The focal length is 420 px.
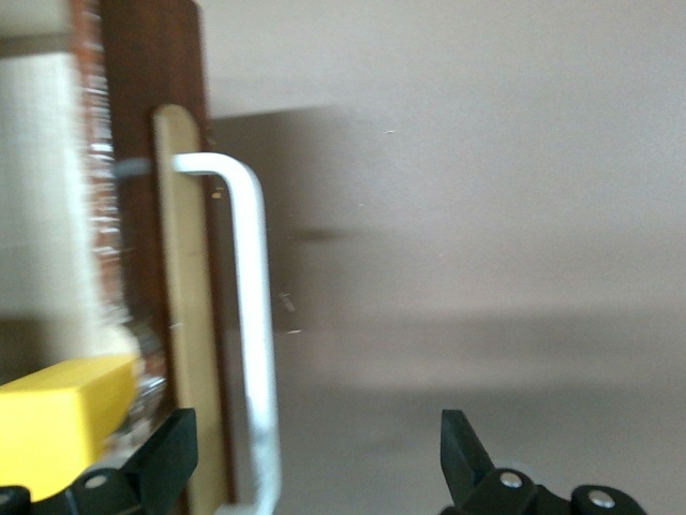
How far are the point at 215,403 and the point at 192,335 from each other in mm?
36

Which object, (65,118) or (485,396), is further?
(485,396)

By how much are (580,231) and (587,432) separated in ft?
0.474

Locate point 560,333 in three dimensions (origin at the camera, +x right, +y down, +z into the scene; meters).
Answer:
(0.151, 0.050, 0.291)

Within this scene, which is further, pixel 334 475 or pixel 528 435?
pixel 334 475

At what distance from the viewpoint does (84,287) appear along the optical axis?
8.61 inches

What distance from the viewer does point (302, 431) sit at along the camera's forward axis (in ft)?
1.085

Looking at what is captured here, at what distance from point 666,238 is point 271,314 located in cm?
28.1

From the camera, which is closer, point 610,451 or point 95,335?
point 95,335

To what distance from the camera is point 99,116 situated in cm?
14.1

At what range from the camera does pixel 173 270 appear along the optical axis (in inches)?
6.64

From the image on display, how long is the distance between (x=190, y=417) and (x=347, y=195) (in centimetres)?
19.9

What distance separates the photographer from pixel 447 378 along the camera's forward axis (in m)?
0.307

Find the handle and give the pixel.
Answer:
(252,322)

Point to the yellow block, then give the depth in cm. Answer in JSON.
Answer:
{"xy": [59, 429], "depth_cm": 15.5}

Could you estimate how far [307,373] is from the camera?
0.325m

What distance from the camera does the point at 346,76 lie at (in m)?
0.297

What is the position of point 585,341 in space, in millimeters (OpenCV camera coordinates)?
(168, 56, 289)

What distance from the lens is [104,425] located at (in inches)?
6.32
